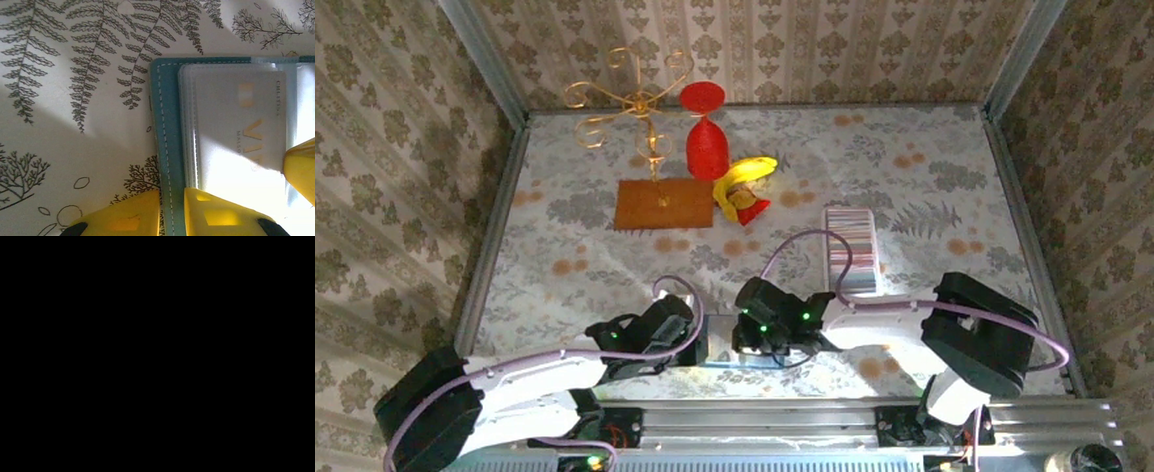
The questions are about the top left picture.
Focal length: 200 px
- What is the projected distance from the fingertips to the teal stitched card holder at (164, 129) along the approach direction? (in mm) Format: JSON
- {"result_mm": 11}
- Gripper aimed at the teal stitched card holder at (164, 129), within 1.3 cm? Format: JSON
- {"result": false}
